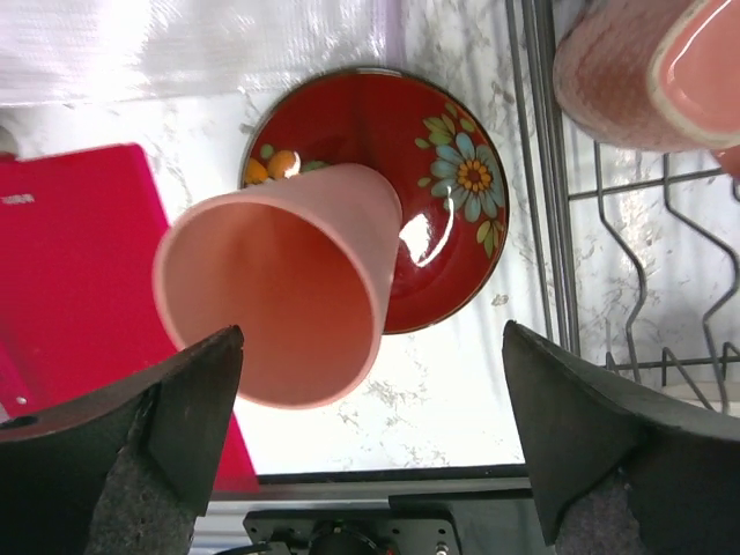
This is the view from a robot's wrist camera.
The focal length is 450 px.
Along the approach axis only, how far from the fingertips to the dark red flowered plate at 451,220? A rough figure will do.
About 11 cm along the axis.

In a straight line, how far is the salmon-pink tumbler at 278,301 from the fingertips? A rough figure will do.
I'd put it at 8 cm.

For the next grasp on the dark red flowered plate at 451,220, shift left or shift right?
Right, judging by the image.

